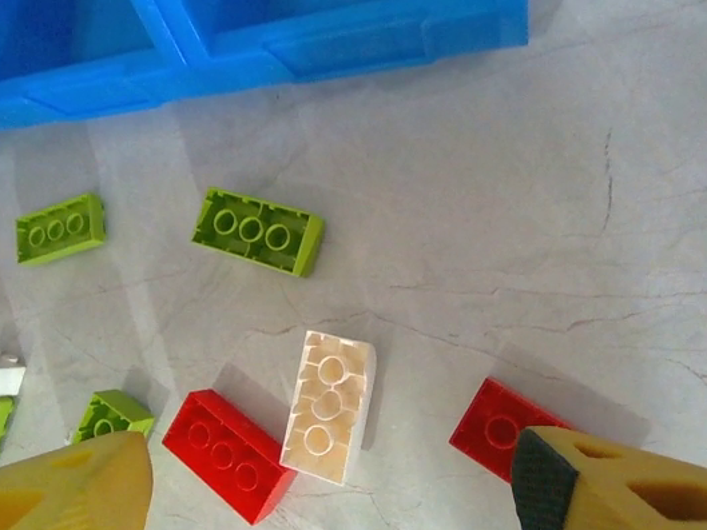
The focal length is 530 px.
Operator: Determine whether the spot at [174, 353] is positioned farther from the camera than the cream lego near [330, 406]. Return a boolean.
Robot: True
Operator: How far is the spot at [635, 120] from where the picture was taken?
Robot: 23.5 centimeters
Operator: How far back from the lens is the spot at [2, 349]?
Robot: 33.6 centimeters
